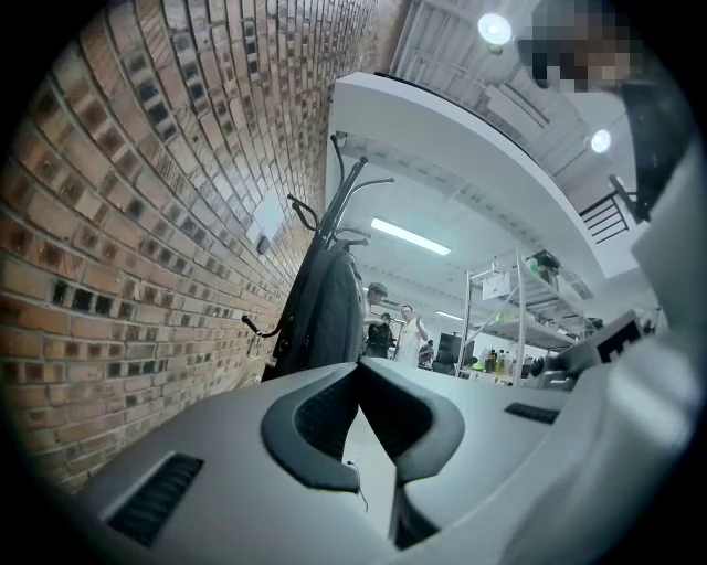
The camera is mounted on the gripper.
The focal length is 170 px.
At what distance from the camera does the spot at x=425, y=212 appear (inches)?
82.2 inches.

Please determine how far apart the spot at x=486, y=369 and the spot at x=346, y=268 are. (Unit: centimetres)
148.2 centimetres.

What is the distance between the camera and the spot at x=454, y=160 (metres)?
1.127 metres.

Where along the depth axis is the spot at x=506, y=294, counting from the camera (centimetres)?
105.6 centimetres.

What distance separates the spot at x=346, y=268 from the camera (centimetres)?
33.4 centimetres.

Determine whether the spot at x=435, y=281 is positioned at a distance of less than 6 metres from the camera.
Yes.

